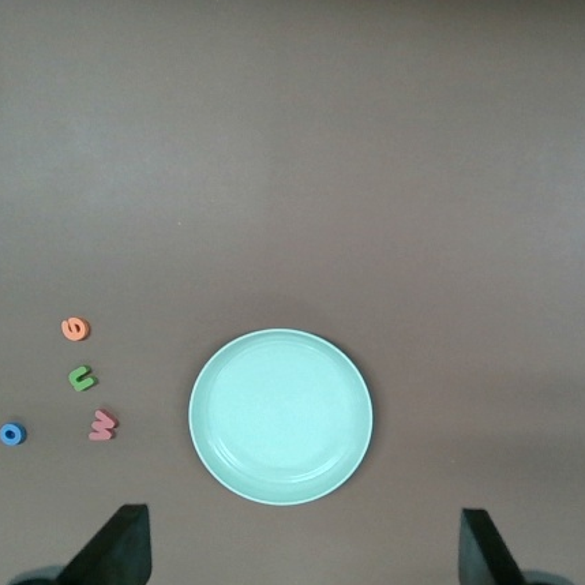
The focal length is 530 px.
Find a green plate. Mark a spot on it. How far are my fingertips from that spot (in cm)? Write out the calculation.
Where the fingertips would meet: pixel (309, 520), depth ~ 16.4 cm
Green plate: pixel (280, 415), depth ~ 59.0 cm
Forward = object depth - fingertip depth = 59.0 - 16.4 = 42.6 cm
Right of the fingertips ~ -6.1 cm
Down from the fingertips ~ 3.7 cm
Distance = sqrt(forward**2 + right**2 + down**2) = sqrt(42.6**2 + (-6.1)**2 + 3.7**2) = 43.2 cm
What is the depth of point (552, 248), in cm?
56.1
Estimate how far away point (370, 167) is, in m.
0.552
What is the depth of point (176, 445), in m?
0.603
